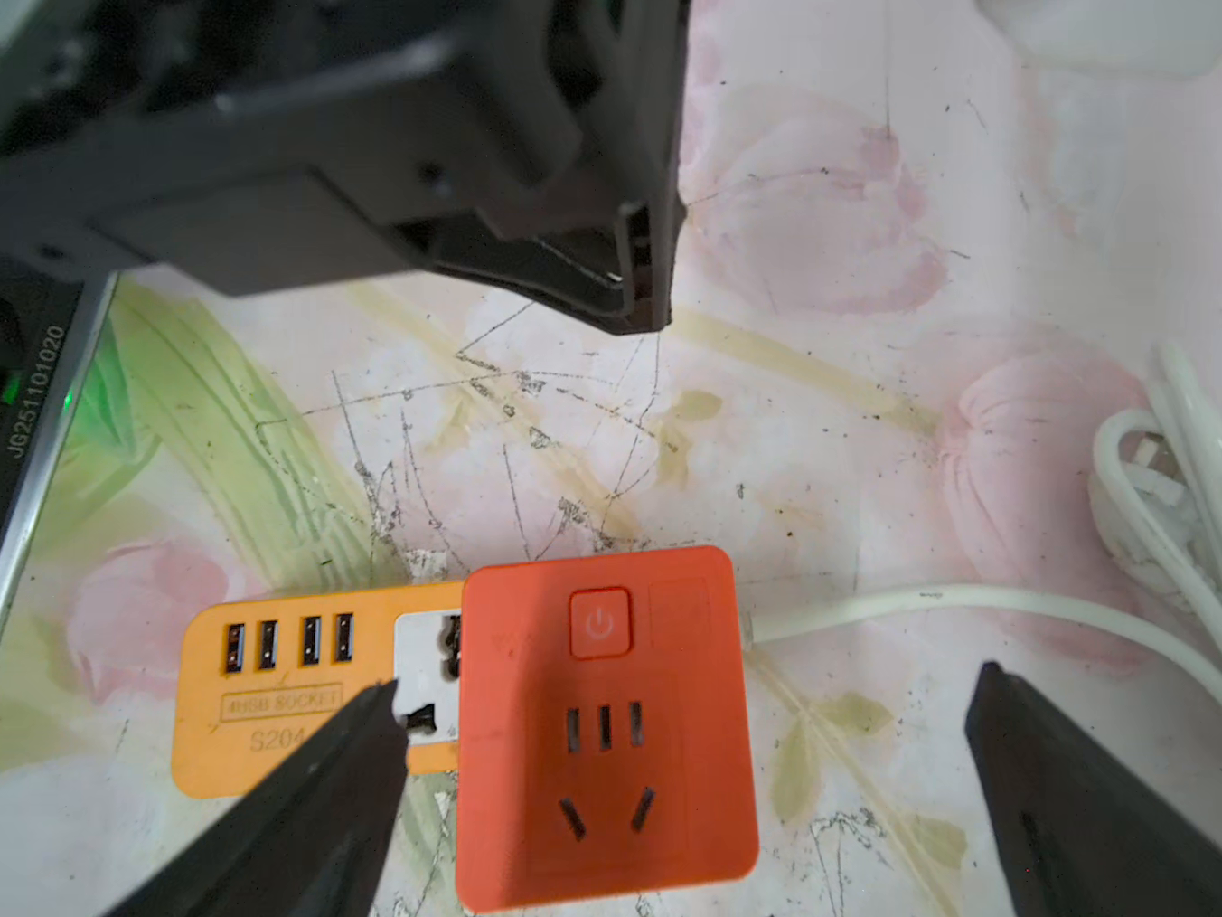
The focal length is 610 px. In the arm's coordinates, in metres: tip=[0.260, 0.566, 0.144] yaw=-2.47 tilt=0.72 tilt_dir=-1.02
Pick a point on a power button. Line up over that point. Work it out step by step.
Power button: at (598, 608)
Spot straight below the gripper: (669, 671)
Error right in the image ≈ -0.015 m
Error up in the image ≈ 0.012 m
Image right, in the arm's axes = (cos(yaw), sin(yaw)) = (cos(-2.47), sin(-2.47)) = (-0.783, -0.622)
Image up, in the arm's axes = (-sin(yaw), cos(yaw)) = (0.622, -0.783)
Move = error right * image right + error up * image up = -0.015 * (-0.783, -0.622) + 0.012 * (0.622, -0.783) = (0.019, 0.000) m
New position = tip + move = (0.260, 0.566) + (0.019, 0.000) = (0.279, 0.566) m
Distance to move = sqrt(0.019^2 + 0.000^2) = 0.019 m
Lined up before moving (within 0.02 m)? 0.019 < 0.02, so yes
